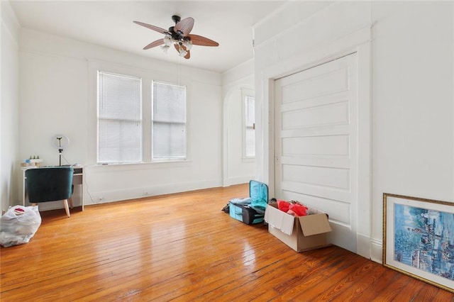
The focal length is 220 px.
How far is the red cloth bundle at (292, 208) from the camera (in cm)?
250.1
